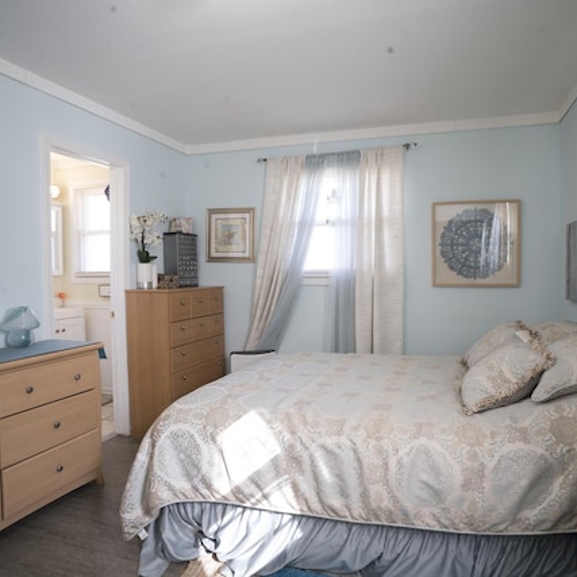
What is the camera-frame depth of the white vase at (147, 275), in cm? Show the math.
Opposite edges: (147, 262), (147, 289)
True span across the line of sight ≈ 23.1 cm
Span in pixels = 289 - 262 = 27 px
Focal length ≈ 390 px
Distance = focal length × true span / span in pixels = 390 × 23.1 / 27 = 333.7 cm
